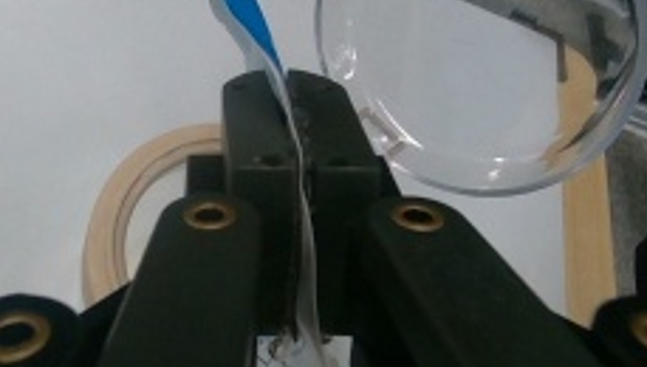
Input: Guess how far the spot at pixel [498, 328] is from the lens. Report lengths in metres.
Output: 0.064 metres
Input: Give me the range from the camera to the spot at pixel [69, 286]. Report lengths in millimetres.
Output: 230 millimetres
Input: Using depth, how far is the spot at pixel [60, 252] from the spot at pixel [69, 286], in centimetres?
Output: 1.4 centimetres
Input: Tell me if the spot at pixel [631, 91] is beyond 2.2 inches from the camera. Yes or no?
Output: yes
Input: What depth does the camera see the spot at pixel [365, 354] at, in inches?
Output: 3.3 inches
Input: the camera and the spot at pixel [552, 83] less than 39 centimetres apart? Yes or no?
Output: yes
